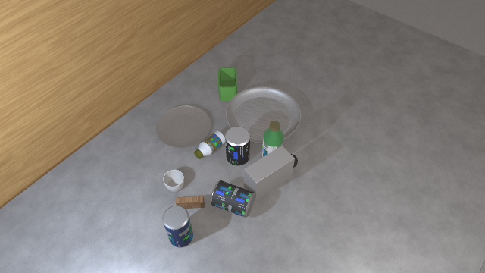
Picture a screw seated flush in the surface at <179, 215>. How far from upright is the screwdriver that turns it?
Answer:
0°
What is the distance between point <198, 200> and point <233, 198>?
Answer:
10.2 centimetres
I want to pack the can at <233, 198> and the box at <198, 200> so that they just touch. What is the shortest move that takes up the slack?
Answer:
1.9 centimetres
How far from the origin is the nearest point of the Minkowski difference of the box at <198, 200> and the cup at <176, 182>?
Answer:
3.0 centimetres
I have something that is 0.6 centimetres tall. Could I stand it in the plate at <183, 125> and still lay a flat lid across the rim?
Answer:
yes
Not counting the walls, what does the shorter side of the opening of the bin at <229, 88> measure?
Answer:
5.6 centimetres
